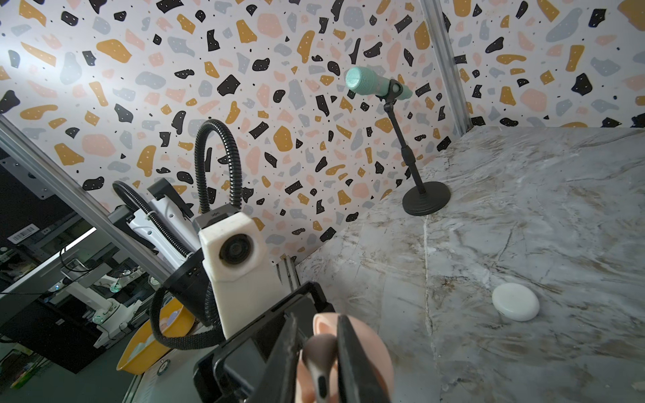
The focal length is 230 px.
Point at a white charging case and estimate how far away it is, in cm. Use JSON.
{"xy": [516, 301], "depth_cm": 30.4}
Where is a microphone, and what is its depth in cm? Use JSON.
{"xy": [370, 83], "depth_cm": 42.2}
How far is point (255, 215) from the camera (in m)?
0.69
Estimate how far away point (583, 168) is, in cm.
41.9
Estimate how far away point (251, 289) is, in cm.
16.0
